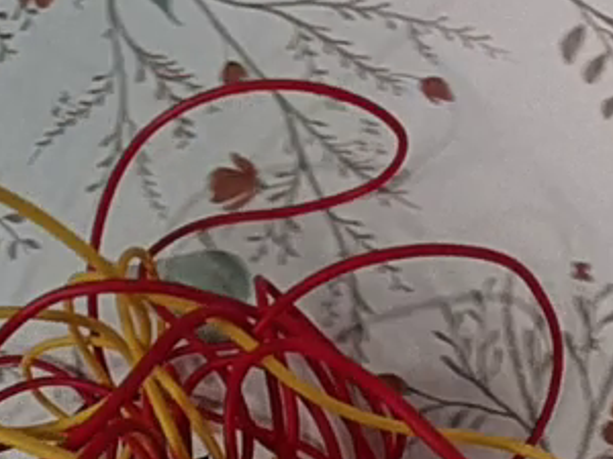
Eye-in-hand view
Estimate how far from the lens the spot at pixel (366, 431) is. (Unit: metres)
Maybe 0.129 metres.
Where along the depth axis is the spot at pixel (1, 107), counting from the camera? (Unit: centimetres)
I'd say 16.1 centimetres.
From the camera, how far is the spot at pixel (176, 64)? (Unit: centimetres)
Its depth is about 15.4 centimetres.
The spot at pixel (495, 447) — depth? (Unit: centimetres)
11.9 centimetres, roughly.
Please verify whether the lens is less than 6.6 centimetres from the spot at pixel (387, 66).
no
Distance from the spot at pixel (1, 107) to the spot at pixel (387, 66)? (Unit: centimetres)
I get 9.5 centimetres.
